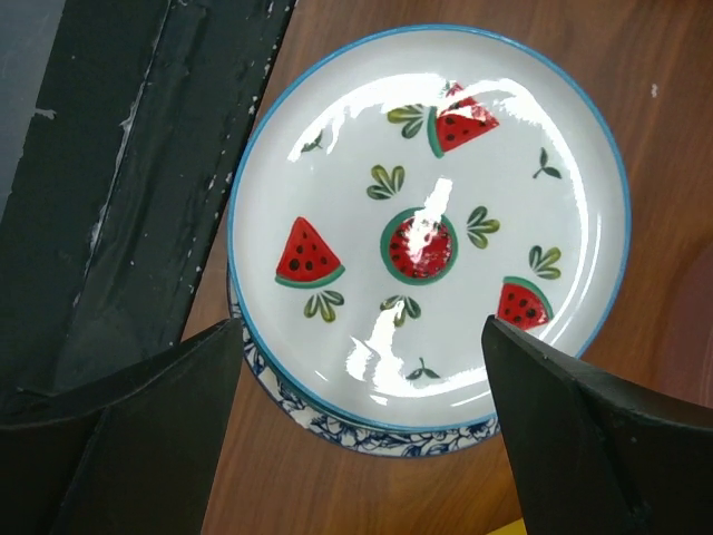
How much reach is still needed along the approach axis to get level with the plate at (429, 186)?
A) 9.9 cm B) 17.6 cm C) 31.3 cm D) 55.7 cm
A
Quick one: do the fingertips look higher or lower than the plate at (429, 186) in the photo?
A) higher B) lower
B
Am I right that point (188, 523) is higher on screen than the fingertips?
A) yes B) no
B
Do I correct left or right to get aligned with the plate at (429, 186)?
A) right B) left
A
